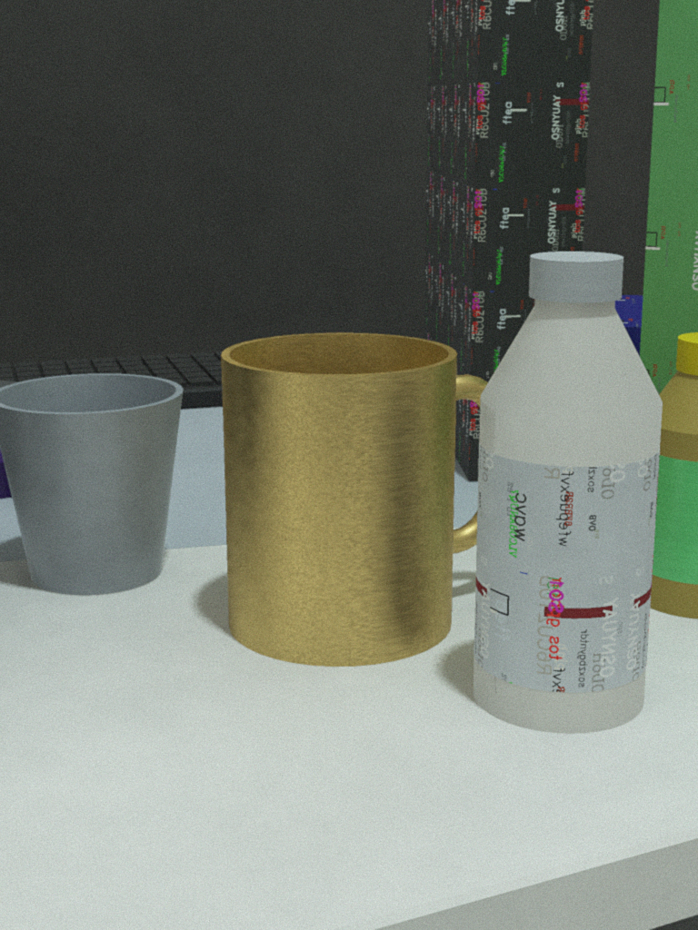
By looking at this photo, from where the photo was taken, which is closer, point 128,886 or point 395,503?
point 128,886

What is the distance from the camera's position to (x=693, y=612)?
1.776ft

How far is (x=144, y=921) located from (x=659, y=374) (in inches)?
14.06

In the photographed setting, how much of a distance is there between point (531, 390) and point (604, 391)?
0.02 m

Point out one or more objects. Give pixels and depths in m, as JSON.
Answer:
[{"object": "bottle", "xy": [566, 509], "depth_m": 0.423}, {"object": "mug", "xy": [342, 495], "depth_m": 0.479}]

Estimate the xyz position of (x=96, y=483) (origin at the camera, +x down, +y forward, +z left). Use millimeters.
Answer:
(8, 549, 105)

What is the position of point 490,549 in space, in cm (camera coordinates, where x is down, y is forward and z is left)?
(2.9, 44.4, -4.7)

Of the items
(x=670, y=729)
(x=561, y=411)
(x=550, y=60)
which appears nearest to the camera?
(x=561, y=411)

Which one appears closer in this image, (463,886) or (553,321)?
(463,886)

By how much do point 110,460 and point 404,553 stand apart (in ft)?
0.45

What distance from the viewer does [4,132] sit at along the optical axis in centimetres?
119.5

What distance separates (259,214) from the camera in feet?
4.32

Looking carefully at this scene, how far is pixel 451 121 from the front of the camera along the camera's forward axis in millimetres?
775

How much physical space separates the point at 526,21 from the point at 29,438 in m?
0.34

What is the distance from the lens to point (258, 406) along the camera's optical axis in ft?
1.58

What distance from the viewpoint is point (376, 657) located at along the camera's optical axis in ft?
1.63

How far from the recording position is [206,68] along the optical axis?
1.26m

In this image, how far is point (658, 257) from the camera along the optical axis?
1.921ft
